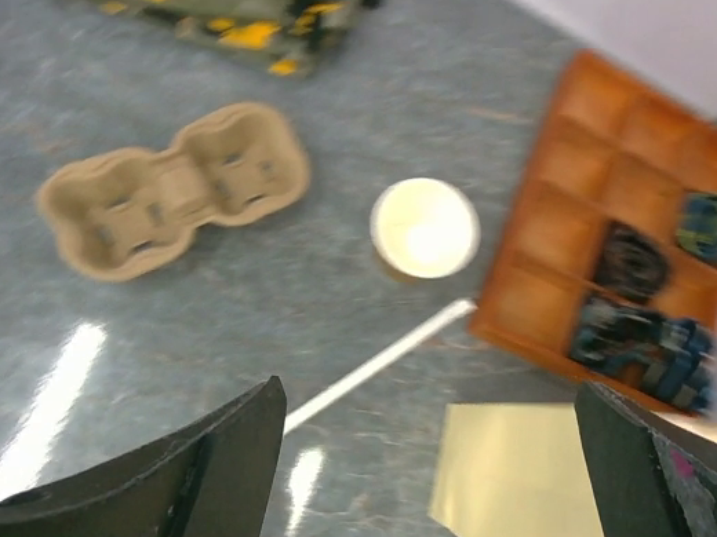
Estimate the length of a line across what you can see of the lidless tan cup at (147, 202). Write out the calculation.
Physical span ≈ 21.1 cm
Endpoints: (57, 238), (298, 142)
Apparent span = √((298 - 57)² + (238 - 142)²) = 259 px
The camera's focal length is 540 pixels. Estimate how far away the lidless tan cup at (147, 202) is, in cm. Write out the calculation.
Distance from the camera = focal length × physical span / apparent span = 540 × 21.1 / 259 = 44.0 cm
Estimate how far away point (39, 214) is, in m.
0.464
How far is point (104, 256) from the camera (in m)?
0.461
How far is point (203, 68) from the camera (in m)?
0.524
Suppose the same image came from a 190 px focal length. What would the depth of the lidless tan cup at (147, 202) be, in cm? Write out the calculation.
Distance from the camera = focal length × physical span / apparent span = 190 × 21.1 / 259 = 15.5 cm
